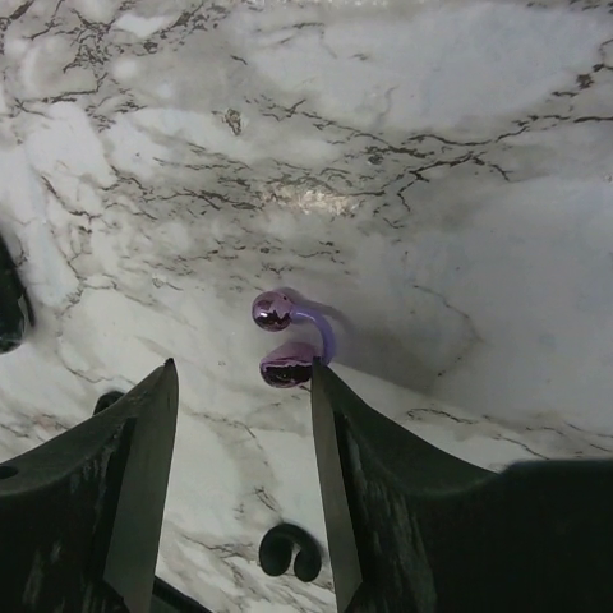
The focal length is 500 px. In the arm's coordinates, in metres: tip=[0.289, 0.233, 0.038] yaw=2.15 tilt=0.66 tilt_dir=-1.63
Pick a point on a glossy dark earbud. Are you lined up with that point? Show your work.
Glossy dark earbud: at (279, 543)
Where the gripper would land if lowered straight down: (274, 346)
Gap right in the picture ≈ 0.001 m
Gap up in the picture ≈ -0.099 m
Picture right, in the arm's axes = (cos(yaw), sin(yaw)) = (cos(2.15), sin(2.15)) = (-0.547, 0.837)
Picture up, in the arm's axes = (-sin(yaw), cos(yaw)) = (-0.837, -0.547)
Move = gap right * picture right + gap up * picture up = 0.001 * (-0.547, 0.837) + (-0.099) * (-0.837, -0.547) = (0.082, 0.055) m
Target = tip + move = (0.289, 0.233) + (0.082, 0.055) = (0.371, 0.288) m
Length of the move = sqrt(0.082^2 + 0.055^2) = 0.099 m
Lined up (within 0.02 m)? 0.099 >= 0.02, so no
